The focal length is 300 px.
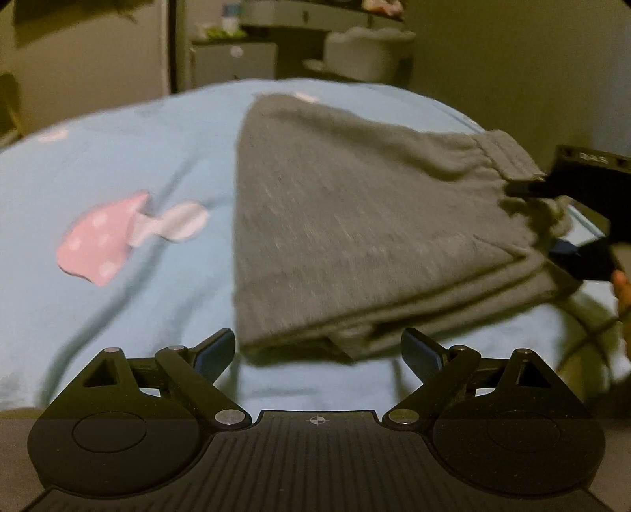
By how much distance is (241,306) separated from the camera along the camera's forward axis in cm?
15.6

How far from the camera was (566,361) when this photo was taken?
180 millimetres

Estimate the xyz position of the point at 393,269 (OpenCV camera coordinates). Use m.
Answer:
(0.040, 0.004, 0.157)

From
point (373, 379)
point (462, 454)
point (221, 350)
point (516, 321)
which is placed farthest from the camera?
point (516, 321)

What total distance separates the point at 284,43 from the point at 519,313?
1.588 metres

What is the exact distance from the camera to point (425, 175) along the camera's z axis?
255 millimetres

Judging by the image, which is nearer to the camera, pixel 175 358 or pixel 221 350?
pixel 175 358

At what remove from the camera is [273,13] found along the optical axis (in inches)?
41.26

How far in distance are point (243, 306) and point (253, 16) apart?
1.602 metres

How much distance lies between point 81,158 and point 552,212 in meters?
0.554

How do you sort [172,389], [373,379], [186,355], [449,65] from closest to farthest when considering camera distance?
1. [172,389]
2. [186,355]
3. [373,379]
4. [449,65]

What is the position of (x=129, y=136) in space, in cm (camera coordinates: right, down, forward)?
(-27.3, -18.1, 33.5)

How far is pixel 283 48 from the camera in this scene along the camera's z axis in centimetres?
124.0

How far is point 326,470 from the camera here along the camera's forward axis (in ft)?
0.150

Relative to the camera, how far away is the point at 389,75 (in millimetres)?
1322

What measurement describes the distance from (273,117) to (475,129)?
21.09 inches

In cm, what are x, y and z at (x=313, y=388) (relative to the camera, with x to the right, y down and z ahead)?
(-0.4, 7.4, 16.3)

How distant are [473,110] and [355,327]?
142.6cm

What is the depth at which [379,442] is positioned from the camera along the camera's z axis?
0.053m

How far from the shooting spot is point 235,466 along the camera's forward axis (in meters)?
0.045

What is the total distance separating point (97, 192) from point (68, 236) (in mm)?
70

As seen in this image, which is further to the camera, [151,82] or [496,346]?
[151,82]
